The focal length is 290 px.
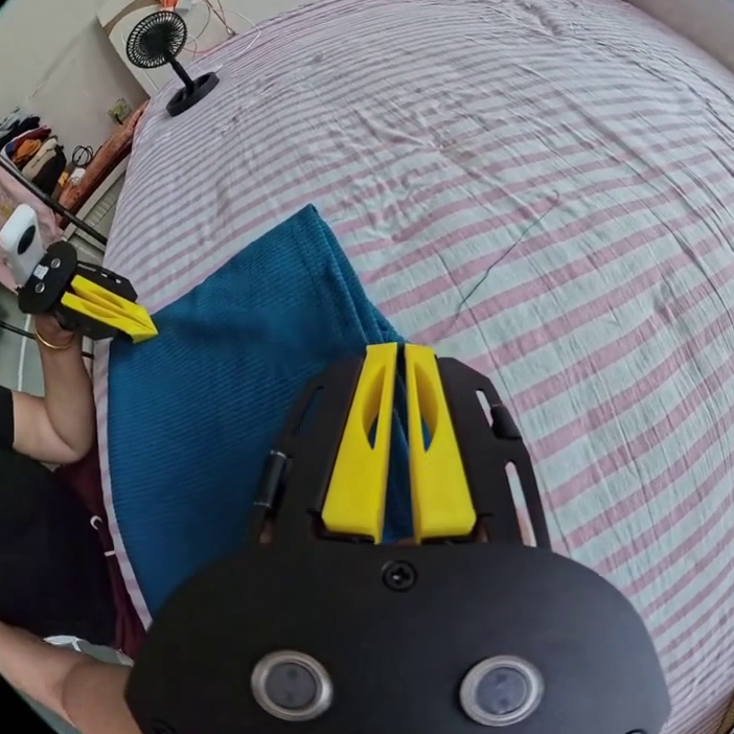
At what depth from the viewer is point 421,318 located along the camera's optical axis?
0.24 m

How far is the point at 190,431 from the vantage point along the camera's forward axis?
0.27 metres

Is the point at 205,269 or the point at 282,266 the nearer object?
the point at 282,266

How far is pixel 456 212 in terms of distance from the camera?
0.850 ft

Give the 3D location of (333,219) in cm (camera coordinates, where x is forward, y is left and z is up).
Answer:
(30.5, 4.1, 16.5)

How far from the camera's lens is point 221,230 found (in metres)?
0.36

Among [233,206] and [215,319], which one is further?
[233,206]

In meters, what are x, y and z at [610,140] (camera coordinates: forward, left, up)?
(0.222, -0.308, 0.295)

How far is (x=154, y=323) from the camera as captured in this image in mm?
314

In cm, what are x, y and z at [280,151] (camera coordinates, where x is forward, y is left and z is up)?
(36.5, 14.1, 32.2)

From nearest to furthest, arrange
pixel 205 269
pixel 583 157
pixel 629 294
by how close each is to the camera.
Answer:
1. pixel 629 294
2. pixel 583 157
3. pixel 205 269

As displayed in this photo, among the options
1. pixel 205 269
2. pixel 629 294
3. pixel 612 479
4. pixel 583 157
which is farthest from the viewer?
pixel 205 269

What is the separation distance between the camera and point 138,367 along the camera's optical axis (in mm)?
307

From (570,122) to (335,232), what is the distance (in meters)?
0.36

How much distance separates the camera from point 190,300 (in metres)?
0.30

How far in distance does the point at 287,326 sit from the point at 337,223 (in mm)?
132

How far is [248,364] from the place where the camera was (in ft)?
0.87

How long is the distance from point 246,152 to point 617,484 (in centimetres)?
64.9

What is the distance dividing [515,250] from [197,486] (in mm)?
376

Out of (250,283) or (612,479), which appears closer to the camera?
(612,479)

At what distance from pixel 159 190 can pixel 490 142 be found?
2.031ft

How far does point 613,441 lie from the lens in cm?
17.3

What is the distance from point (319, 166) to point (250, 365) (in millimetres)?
273
